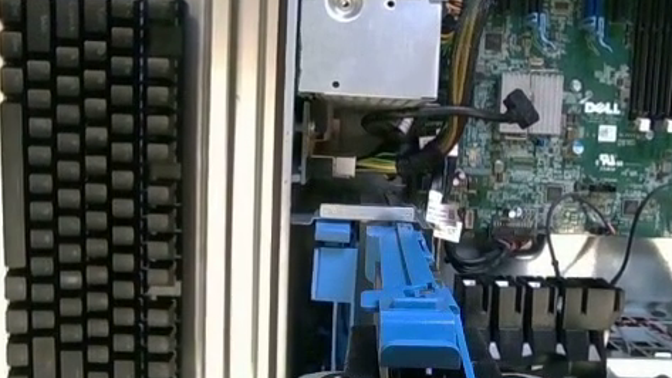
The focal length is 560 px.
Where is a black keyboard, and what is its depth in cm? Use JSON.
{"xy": [93, 73], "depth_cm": 37.3}
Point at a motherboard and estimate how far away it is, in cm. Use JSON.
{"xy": [658, 23], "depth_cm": 39.8}
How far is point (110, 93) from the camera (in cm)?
37.7
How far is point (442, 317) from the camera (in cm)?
13.4
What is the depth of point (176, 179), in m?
0.392
